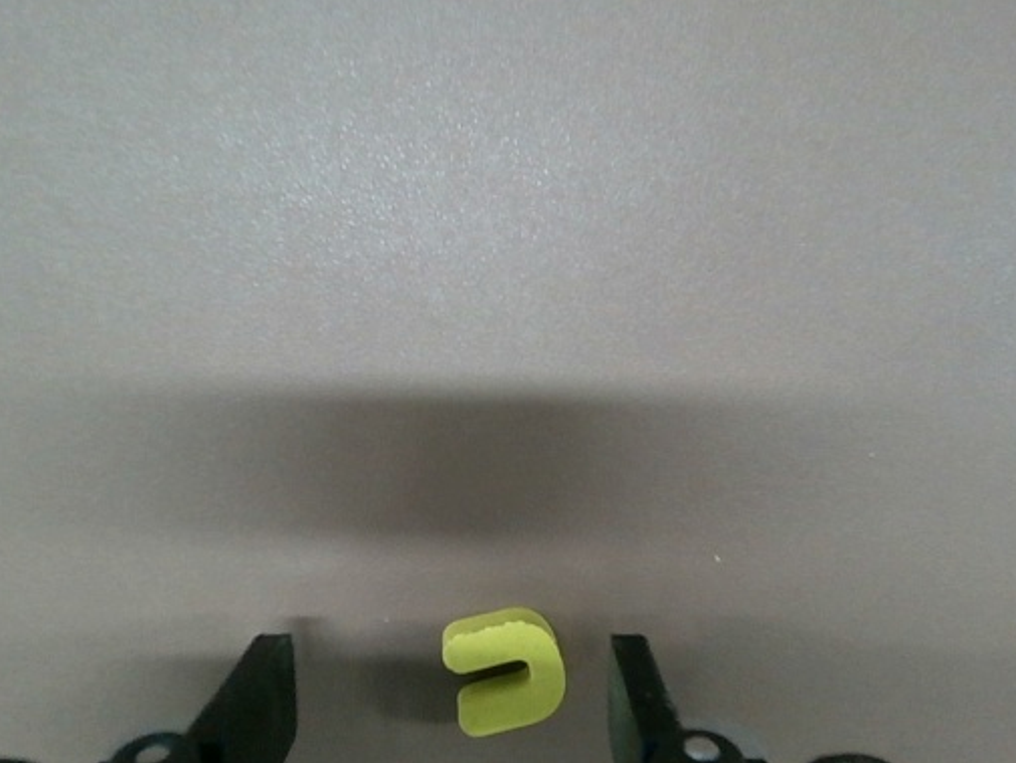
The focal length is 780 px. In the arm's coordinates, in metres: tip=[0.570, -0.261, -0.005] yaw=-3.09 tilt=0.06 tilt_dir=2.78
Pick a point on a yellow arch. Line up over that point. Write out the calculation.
Yellow arch: pixel (505, 669)
Going straight down, the gripper lands at: (450, 668)
Offset right in the image ≈ 0.012 m
Offset up in the image ≈ -0.003 m
Image right, in the arm's axes = (cos(yaw), sin(yaw)) = (cos(-3.09), sin(-3.09)) = (-0.999, -0.052)
Image up, in the arm's axes = (-sin(yaw), cos(yaw)) = (0.052, -0.999)
Move = offset right * image right + offset up * image up = 0.012 * (-0.999, -0.052) + (-0.003) * (0.052, -0.999) = (-0.012, 0.002) m
Target = tip + move = (0.570, -0.261) + (-0.012, 0.002) = (0.558, -0.259) m
Distance to move = sqrt((-0.012)^2 + 0.002^2) = 0.012 m
Lined up to begin with (within 0.02 m)? 0.012 < 0.02, so yes
